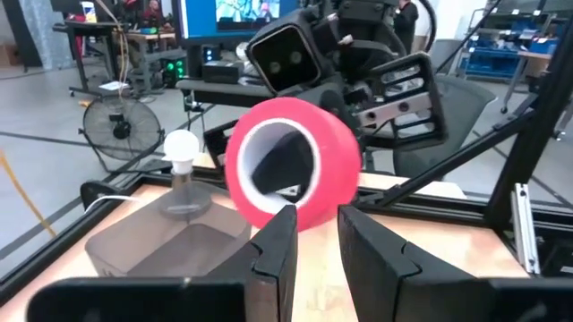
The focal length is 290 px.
The z-distance from the camera to the surface at (x=171, y=289) is 4 cm.
The distance from the camera to the surface at (x=236, y=77) is 89 cm.
The real-world distance between the surface at (x=103, y=24) and the surface at (x=118, y=60) is approximately 49 cm.
Relative to the surface at (x=403, y=230), the surface at (x=103, y=24) is further back by 301 cm.
The surface at (x=160, y=74) has a depth from the camera of 464 cm.
The range from the camera to the surface at (x=118, y=60) is 393 cm.
The real-world distance between the surface at (x=236, y=77) and the surface at (x=403, y=230) is approximately 64 cm.
